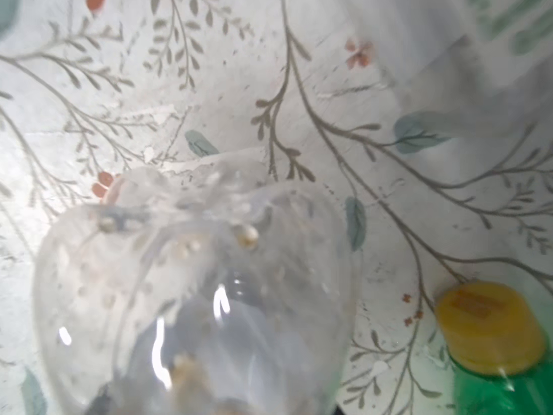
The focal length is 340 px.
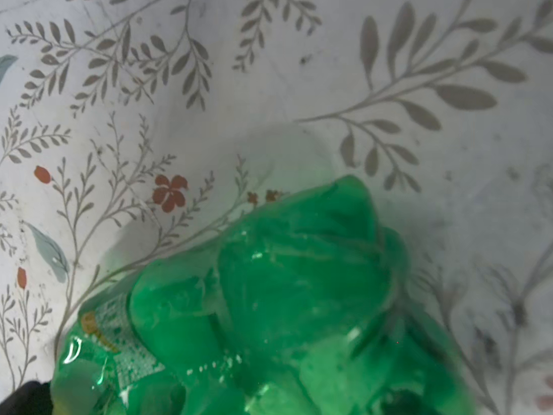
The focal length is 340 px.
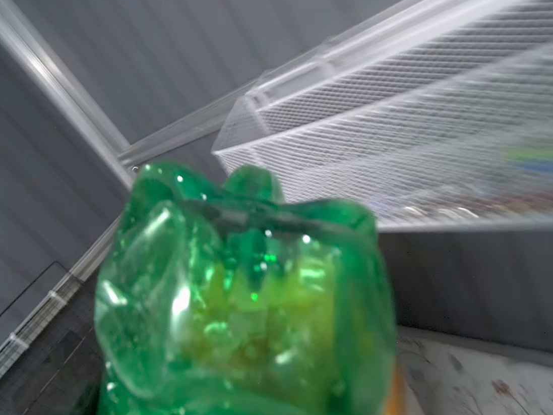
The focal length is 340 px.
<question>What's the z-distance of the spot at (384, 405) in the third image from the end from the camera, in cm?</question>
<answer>Looks like 16.8 cm.</answer>
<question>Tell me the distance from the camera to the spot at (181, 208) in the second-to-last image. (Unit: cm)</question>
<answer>Depth: 12.2 cm.</answer>
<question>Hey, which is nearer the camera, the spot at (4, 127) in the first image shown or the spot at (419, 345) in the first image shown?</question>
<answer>The spot at (4, 127) in the first image shown.</answer>
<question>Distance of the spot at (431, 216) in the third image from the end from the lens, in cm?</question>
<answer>Looks like 14.9 cm.</answer>
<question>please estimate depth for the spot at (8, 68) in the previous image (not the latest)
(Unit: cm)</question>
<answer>13.0 cm or so.</answer>
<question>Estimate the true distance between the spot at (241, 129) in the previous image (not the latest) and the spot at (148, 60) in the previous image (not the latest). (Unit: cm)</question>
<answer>Roughly 4.3 cm.</answer>
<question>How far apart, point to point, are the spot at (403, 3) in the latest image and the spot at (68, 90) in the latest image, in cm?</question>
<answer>Close to 59.8 cm.</answer>
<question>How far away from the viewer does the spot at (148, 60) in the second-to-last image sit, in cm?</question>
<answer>The camera is 11.7 cm from the spot at (148, 60) in the second-to-last image.</answer>
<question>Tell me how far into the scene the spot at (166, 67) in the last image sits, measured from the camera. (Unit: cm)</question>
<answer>Close to 46.6 cm.</answer>
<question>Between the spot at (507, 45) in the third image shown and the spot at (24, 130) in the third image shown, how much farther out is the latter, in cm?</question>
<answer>The gap is 33.0 cm.</answer>
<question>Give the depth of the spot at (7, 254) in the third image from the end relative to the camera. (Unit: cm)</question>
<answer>The depth is 11.6 cm.</answer>
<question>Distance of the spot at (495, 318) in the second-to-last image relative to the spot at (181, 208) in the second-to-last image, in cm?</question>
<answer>Best guess: 10.0 cm.</answer>
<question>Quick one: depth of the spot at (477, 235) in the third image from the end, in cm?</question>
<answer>That's 15.6 cm.</answer>
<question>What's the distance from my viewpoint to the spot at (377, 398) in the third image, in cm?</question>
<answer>About 6.7 cm from the camera.</answer>
